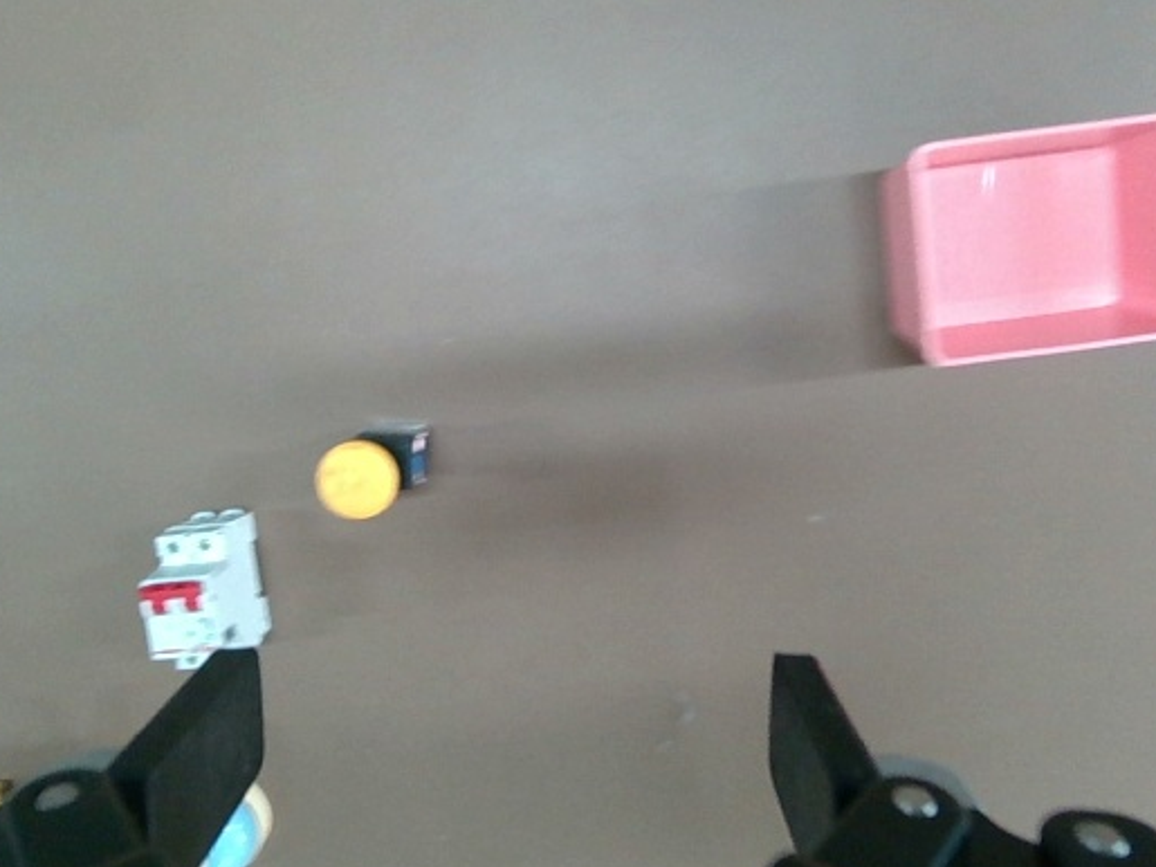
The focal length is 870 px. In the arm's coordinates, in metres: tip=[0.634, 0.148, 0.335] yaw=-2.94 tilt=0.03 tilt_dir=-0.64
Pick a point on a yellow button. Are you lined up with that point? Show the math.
Yellow button: pixel (360, 479)
Spot straight below the gripper: (569, 409)
Gap right in the picture ≈ -0.101 m
Gap up in the picture ≈ -0.023 m
Picture right, in the arm's axes = (cos(yaw), sin(yaw)) = (cos(-2.94), sin(-2.94)) = (-0.980, -0.200)
Picture up, in the arm's axes = (-sin(yaw), cos(yaw)) = (0.200, -0.980)
Move = gap right * picture right + gap up * picture up = -0.101 * (-0.980, -0.200) + (-0.023) * (0.200, -0.980) = (0.094, 0.043) m
Goal = tip + move = (0.634, 0.148) + (0.094, 0.043) = (0.728, 0.191) m
Length of the move = sqrt(0.094^2 + 0.043^2) = 0.103 m
Lined up (within 0.02 m)? 0.103 >= 0.02, so no
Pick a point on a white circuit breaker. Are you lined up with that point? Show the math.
White circuit breaker: pixel (205, 605)
Spot straight below the gripper: (569, 409)
Gap right in the picture ≈ -0.187 m
Gap up in the picture ≈ -0.092 m
Picture right, in the arm's axes = (cos(yaw), sin(yaw)) = (cos(-2.94), sin(-2.94)) = (-0.980, -0.200)
Picture up, in the arm's axes = (-sin(yaw), cos(yaw)) = (0.200, -0.980)
Move = gap right * picture right + gap up * picture up = -0.187 * (-0.980, -0.200) + (-0.092) * (0.200, -0.980) = (0.165, 0.128) m
Goal = tip + move = (0.634, 0.148) + (0.165, 0.128) = (0.799, 0.276) m
Length of the move = sqrt(0.165^2 + 0.128^2) = 0.209 m
Lined up (within 0.02 m)? 0.209 >= 0.02, so no
